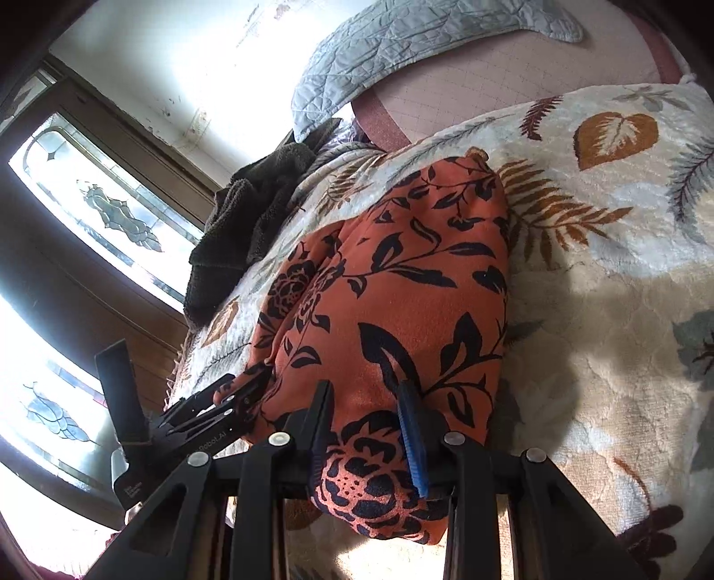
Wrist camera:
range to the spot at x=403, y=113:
45.0 centimeters
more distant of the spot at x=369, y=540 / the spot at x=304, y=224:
the spot at x=304, y=224
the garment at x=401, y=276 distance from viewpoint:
16.0 centimeters
